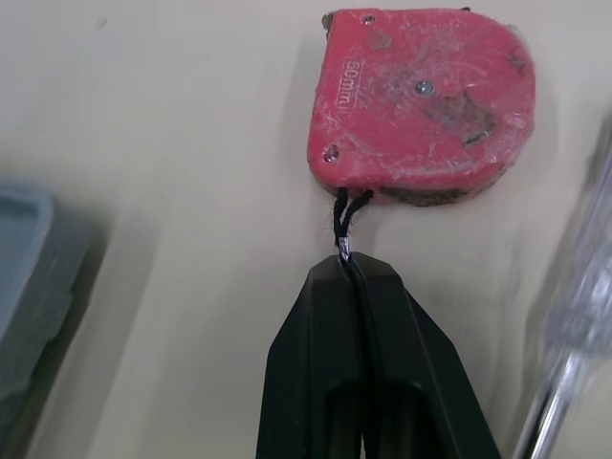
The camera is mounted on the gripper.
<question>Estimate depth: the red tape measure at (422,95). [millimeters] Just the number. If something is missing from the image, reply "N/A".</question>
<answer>96</answer>
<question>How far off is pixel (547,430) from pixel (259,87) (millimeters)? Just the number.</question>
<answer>128</answer>
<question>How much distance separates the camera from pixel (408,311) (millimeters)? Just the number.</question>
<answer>70</answer>
